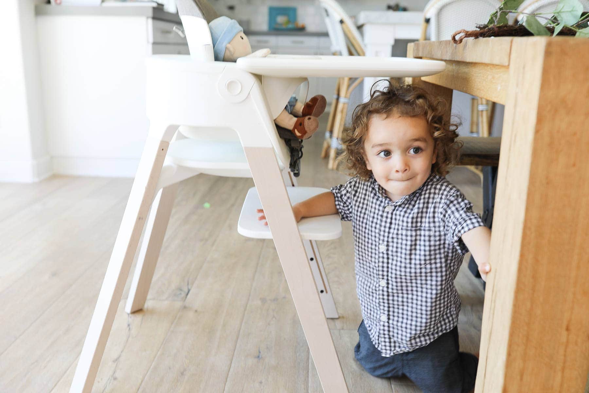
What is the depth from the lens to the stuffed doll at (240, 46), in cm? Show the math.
Edge pixels: (210, 33), (318, 126)
True span parallel to the image plane ~ 26.3 cm
Span in pixels = sqrt((318 - 210)**2 + (126 - 33)**2) = 143 px
Focal length ~ 520 px
Distance from the camera = focal length * true span / span in pixels = 520 * 26.3 / 143 = 95.6 cm
